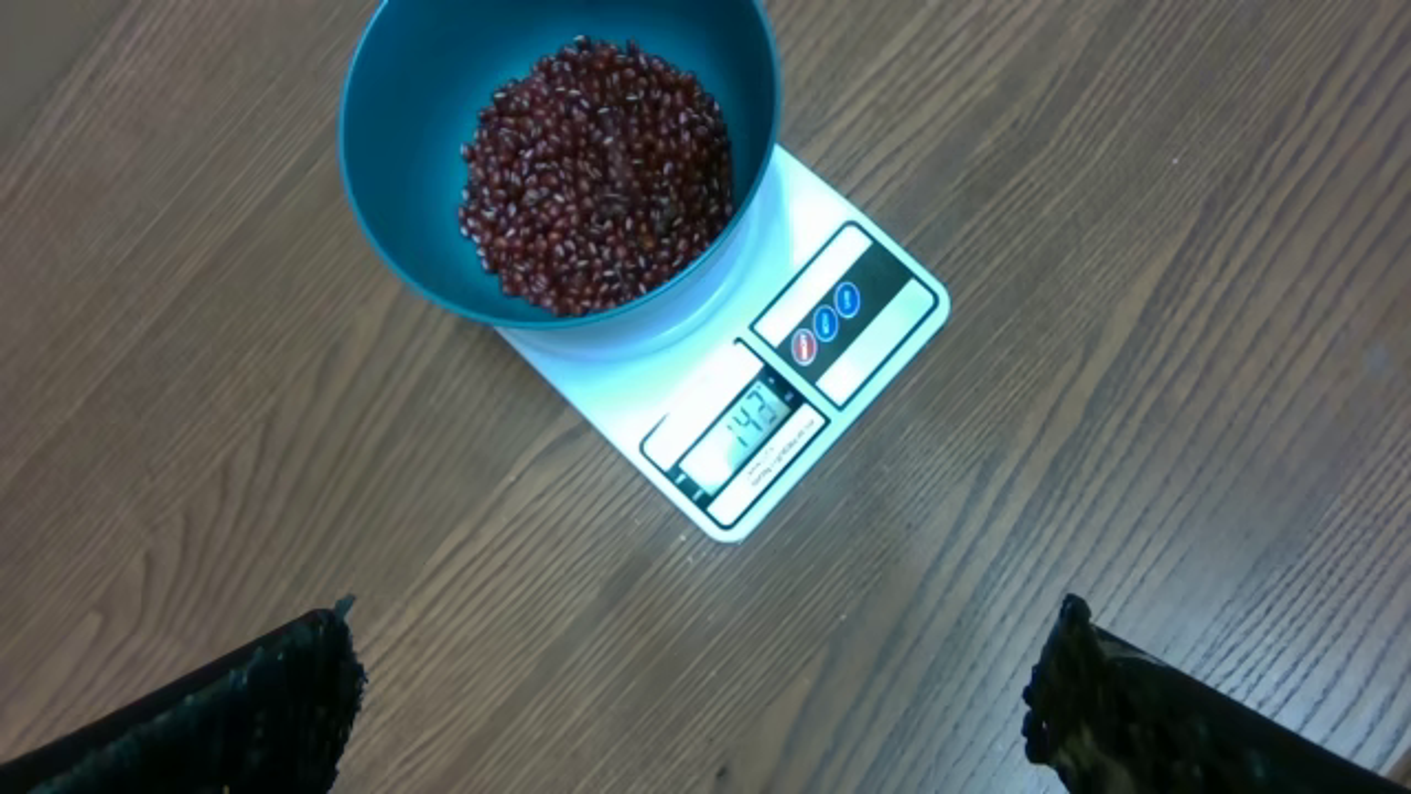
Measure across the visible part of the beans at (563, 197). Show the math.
Actual size ≈ 12.4 cm
Edge pixels: (479, 257), (710, 95)
Size in pixels = √((710 - 479)² + (257 - 95)²) = 282 px
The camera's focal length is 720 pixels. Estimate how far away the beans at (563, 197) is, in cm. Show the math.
Distance = focal length × actual size / size in pixels = 720 × 12.4 / 282 = 31.7 cm
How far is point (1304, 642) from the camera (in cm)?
29.4
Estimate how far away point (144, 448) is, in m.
0.378
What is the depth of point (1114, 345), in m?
0.321
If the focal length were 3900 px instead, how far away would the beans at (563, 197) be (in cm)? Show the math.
Distance = focal length × actual size / size in pixels = 3900 × 12.4 / 282 = 171.5 cm
